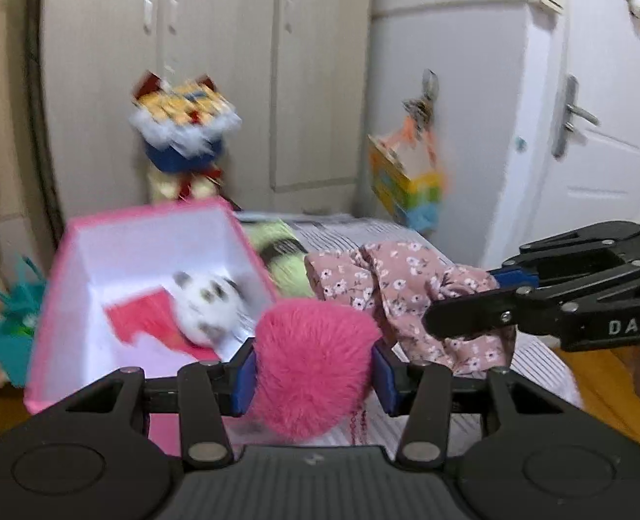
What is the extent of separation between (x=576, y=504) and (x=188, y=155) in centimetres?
86.8

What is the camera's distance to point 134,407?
0.073m

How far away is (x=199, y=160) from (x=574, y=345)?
85.7 cm

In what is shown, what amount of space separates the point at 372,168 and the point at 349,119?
0.262m

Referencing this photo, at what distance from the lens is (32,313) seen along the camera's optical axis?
0.823 meters

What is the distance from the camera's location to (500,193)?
78.4 cm

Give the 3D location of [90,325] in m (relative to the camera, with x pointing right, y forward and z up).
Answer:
(-0.279, 0.375, -0.080)

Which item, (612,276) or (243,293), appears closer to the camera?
(612,276)

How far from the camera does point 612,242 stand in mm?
162

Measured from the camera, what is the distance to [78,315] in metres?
0.338

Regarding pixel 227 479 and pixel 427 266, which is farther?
pixel 427 266

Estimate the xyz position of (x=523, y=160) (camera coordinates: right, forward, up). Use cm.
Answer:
(48.9, 75.5, 23.9)

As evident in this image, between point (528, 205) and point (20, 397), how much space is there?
170.4 centimetres

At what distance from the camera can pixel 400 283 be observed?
170mm

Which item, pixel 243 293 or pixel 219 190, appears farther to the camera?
pixel 219 190

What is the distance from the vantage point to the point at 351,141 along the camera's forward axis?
1.291 metres

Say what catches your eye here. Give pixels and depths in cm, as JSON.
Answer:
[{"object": "open pink box", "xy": [64, 301], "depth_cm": 29.7}, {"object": "fluffy pink pom-pom", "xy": [312, 363], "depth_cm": 13.4}, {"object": "panda plush", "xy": [205, 309], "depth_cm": 34.6}, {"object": "cloth", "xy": [405, 292], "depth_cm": 16.9}]

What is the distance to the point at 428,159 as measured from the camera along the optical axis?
0.953 metres
